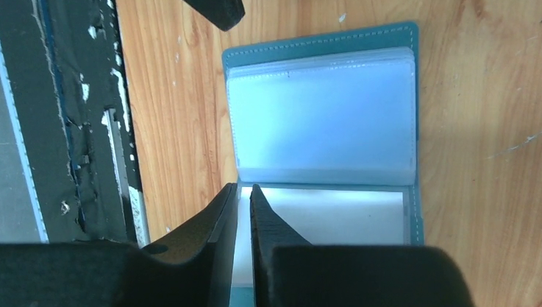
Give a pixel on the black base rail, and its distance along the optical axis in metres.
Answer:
(70, 122), 0.240 metres

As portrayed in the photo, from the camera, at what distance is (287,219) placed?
17.3 centimetres

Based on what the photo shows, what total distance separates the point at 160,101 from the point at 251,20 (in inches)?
3.23

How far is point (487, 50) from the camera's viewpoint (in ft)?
0.488

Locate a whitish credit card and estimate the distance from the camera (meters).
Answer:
(328, 214), 0.167 meters

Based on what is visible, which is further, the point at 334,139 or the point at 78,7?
the point at 78,7

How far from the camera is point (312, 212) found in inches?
6.70

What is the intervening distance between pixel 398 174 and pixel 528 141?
0.060 m

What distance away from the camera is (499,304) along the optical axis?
0.177 metres

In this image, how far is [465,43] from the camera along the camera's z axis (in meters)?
0.150

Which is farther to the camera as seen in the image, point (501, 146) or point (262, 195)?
point (501, 146)

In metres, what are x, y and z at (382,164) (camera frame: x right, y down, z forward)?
(0.055, 0.005, 0.161)

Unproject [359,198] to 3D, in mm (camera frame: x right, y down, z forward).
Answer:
(45, 23, 166)

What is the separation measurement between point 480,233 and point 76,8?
0.288 meters

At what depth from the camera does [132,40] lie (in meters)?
0.206

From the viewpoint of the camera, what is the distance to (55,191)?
0.263m

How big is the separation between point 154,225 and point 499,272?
8.78 inches

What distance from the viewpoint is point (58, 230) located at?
27.5cm

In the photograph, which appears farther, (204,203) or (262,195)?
(204,203)
